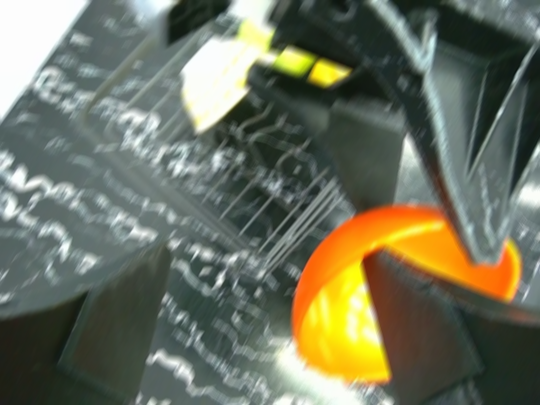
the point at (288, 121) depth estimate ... 0.423 m
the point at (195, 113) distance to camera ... 0.342 m
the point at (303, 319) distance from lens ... 0.150 m
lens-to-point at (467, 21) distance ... 0.103 m
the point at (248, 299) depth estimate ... 0.382 m
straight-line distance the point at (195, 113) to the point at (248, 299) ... 0.215 m
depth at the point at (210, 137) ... 0.429 m
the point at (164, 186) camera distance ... 0.421 m
